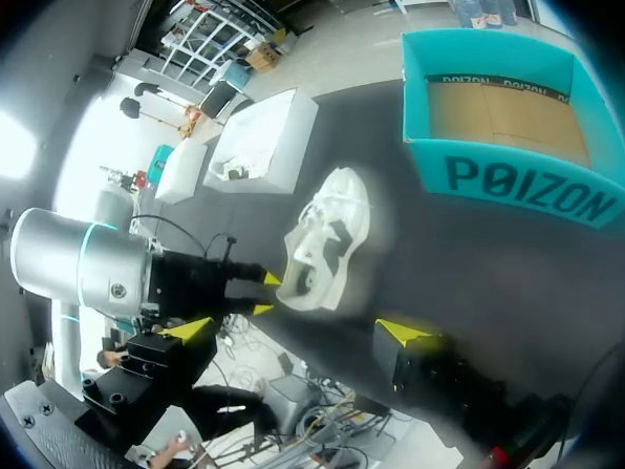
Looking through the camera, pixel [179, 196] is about 106 cm away.
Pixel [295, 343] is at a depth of 46 cm.
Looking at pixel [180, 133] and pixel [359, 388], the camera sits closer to pixel [359, 388].
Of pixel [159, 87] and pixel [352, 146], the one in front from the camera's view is pixel [352, 146].
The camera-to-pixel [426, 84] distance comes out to 37 cm.
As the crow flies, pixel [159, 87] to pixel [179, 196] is 392 cm.
